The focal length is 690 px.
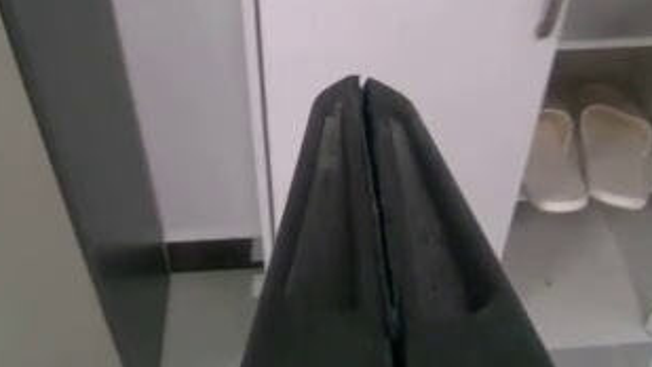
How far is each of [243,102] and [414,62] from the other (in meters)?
0.35

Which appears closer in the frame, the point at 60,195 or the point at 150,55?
the point at 60,195

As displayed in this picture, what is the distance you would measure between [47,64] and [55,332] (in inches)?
12.01

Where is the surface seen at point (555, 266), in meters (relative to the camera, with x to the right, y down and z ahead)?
(0.279, 0.100, 0.859)

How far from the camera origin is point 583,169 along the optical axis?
702 mm

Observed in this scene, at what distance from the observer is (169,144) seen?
2.792 feet

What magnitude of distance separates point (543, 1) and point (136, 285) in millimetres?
543

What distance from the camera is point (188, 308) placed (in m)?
0.96

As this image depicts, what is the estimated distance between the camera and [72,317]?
68.2 centimetres

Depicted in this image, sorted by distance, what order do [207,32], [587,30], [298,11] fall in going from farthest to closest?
[207,32], [587,30], [298,11]

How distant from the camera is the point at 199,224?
3.130 ft

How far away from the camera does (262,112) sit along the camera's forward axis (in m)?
0.52

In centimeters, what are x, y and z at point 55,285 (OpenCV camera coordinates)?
(-25.4, 9.5, 64.7)

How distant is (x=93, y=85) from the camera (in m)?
0.64

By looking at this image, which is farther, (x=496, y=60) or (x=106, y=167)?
(x=106, y=167)

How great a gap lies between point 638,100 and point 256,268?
1.820ft

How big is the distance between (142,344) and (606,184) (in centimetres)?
54.3

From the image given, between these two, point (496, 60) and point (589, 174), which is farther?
point (589, 174)

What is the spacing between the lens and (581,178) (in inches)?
27.38

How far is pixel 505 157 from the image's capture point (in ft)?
1.88

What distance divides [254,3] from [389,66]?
0.11 m

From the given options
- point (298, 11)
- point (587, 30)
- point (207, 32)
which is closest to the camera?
point (298, 11)

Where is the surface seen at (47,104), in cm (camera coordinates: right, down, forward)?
(-21.3, -6.1, 51.6)
